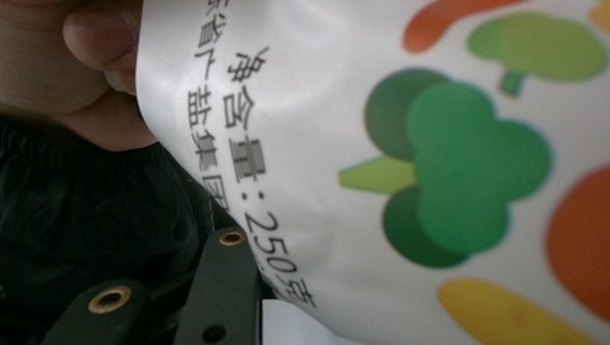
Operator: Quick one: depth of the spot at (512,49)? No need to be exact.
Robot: 4 cm from the camera.
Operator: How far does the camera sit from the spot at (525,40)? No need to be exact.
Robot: 4 cm or so.
